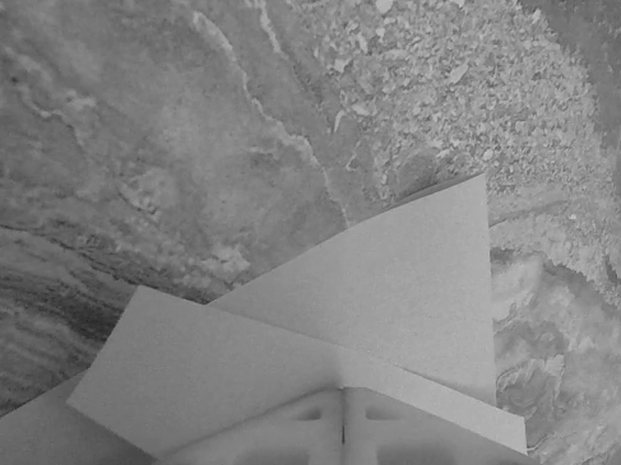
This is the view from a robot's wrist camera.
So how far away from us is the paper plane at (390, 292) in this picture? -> 4 inches or so.
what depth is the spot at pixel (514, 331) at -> Maybe 5 inches.
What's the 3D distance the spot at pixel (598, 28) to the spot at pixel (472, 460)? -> Approximately 5 inches.
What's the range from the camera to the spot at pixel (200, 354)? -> About 3 inches from the camera.
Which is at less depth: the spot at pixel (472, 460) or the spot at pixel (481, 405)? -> The spot at pixel (472, 460), by the look of it.
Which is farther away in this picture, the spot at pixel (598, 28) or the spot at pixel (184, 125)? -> The spot at pixel (598, 28) is the more distant one.
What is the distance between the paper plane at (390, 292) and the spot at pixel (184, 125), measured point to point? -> Around 2 inches.
